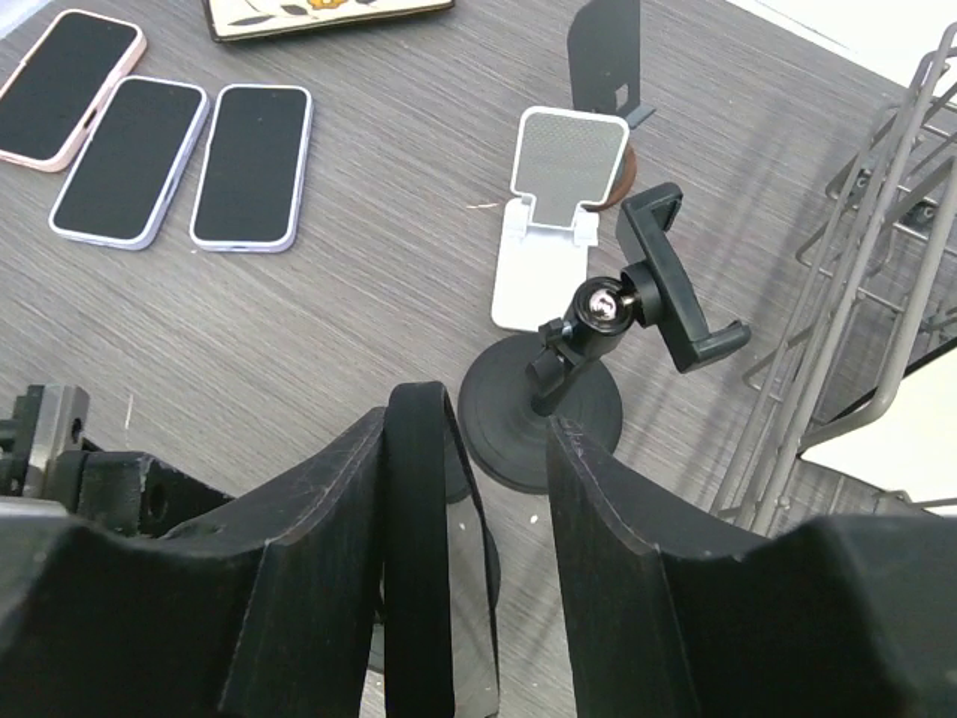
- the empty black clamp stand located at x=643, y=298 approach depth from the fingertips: 9 centimetres
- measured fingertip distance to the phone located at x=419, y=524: 4 centimetres
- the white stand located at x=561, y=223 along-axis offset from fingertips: 25 centimetres
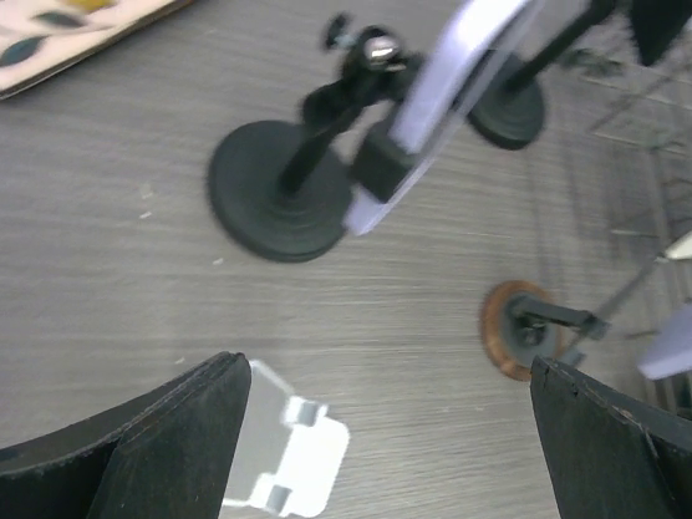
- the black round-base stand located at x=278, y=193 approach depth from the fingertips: 21 centimetres
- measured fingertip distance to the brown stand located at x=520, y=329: 31 centimetres
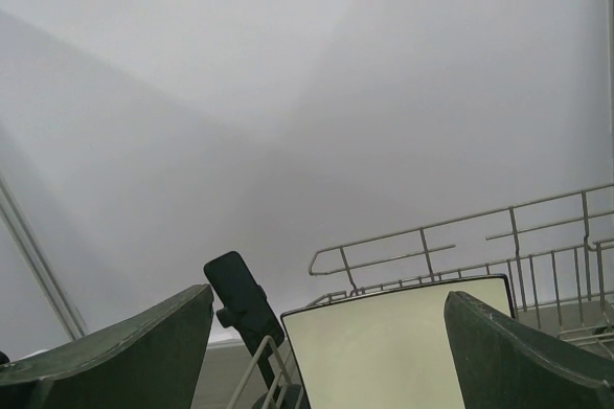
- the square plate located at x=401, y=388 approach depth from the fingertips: 7 centimetres
